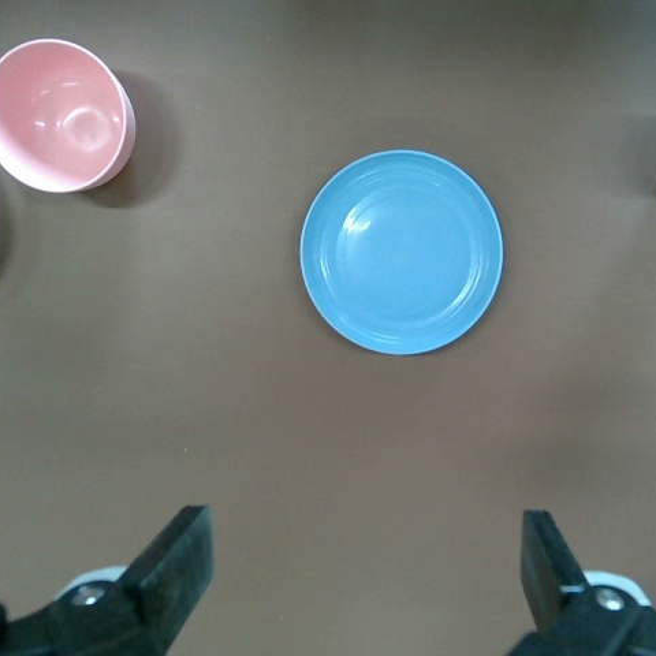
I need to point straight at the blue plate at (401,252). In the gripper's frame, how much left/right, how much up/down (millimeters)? right 9 mm, then up 95 mm
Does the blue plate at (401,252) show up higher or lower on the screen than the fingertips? higher
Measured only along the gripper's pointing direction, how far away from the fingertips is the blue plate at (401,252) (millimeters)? roughly 389 mm
